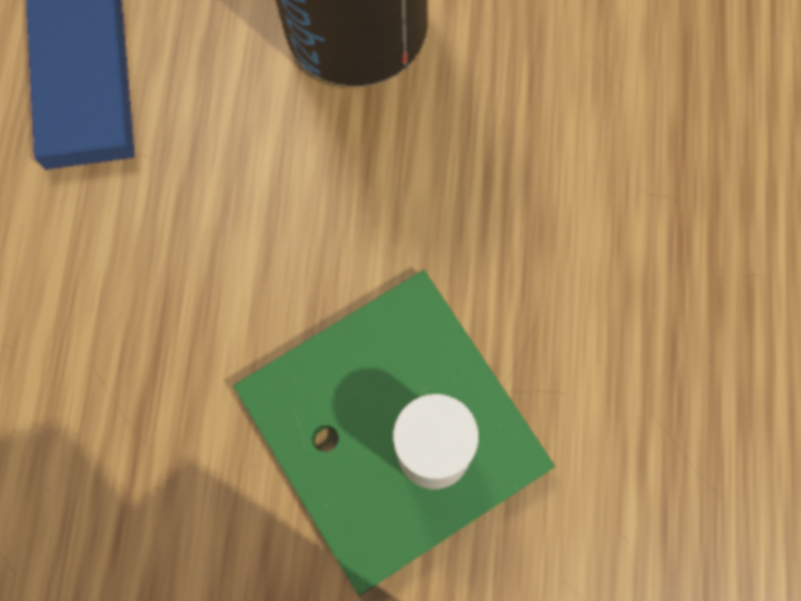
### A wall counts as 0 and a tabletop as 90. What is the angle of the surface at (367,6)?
0°.

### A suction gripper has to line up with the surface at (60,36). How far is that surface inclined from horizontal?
0°.

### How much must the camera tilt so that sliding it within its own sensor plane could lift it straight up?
74°.

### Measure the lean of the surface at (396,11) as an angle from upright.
0°.

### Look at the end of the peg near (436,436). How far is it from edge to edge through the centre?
0.9 inches.

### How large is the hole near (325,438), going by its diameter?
0.3 inches.

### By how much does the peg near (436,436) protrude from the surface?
1.7 inches.

